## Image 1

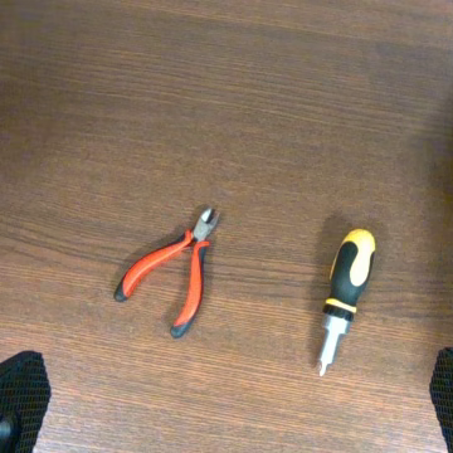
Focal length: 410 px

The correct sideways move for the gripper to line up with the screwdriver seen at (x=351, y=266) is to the right.
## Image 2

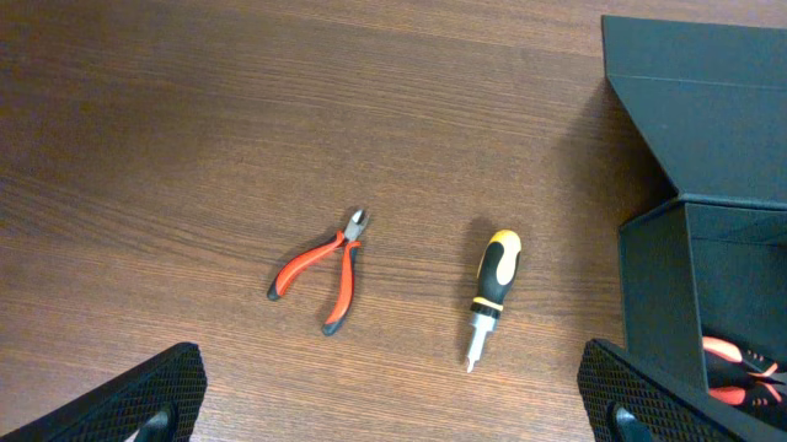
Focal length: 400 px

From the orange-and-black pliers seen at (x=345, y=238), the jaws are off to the right as seen in the photo.
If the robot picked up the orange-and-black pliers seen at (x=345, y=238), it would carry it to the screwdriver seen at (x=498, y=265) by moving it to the right in the frame.
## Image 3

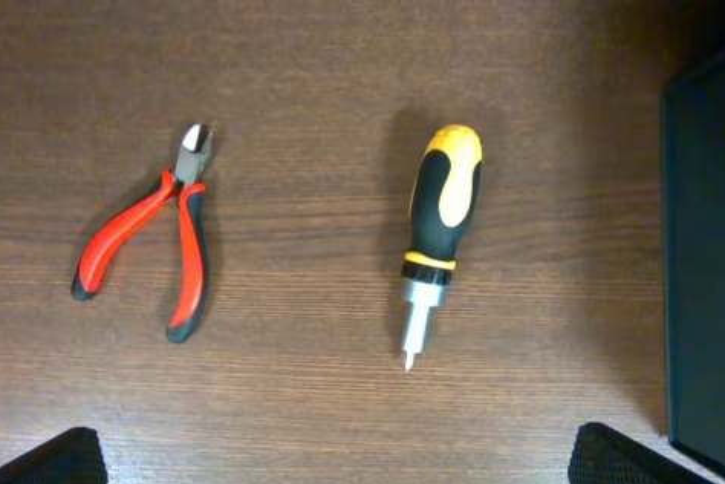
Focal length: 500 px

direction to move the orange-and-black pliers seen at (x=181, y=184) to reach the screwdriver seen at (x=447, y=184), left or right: right
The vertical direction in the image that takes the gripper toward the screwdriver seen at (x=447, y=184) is up.
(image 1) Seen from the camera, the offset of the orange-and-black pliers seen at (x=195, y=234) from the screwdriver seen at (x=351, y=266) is 13 centimetres left, 2 centimetres up and 3 centimetres forward.
